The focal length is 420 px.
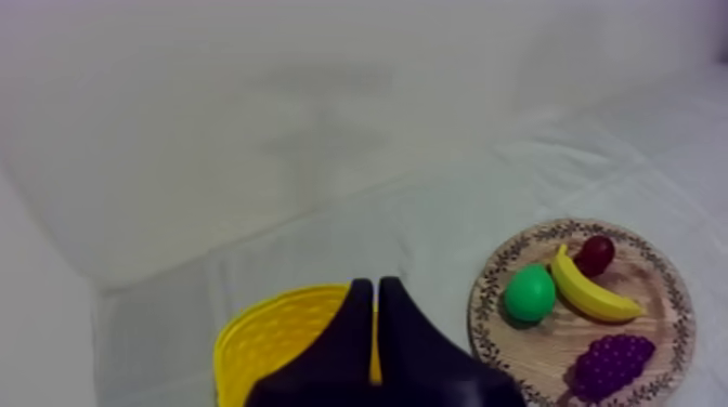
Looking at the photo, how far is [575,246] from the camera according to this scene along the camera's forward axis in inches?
22.36

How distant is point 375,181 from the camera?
2.431ft

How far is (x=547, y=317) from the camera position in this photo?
1.657 feet

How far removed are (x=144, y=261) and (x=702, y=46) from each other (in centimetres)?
147.8

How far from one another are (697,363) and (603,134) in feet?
1.666

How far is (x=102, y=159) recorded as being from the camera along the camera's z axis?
54.2 cm

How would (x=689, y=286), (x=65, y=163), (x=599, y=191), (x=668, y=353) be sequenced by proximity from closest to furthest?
(x=668, y=353) < (x=689, y=286) < (x=65, y=163) < (x=599, y=191)

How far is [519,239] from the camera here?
597mm

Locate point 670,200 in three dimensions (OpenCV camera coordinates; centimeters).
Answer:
(54.0, -1.0, 59.4)

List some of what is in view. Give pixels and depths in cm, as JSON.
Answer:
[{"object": "basket", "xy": [267, 340], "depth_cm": 50.3}, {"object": "board", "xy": [661, 299], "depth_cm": 46.8}, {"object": "grapes", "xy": [610, 362], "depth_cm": 38.9}]

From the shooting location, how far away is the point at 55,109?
47.0 cm

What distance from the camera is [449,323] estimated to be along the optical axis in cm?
53.6

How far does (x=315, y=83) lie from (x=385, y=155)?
0.184 meters

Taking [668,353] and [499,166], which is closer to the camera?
[668,353]

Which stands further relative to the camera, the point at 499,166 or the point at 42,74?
the point at 499,166

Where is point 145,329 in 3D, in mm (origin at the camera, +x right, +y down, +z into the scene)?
(-360, 203, 603)

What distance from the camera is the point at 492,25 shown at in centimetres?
63.0

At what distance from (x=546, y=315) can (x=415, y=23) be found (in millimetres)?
463
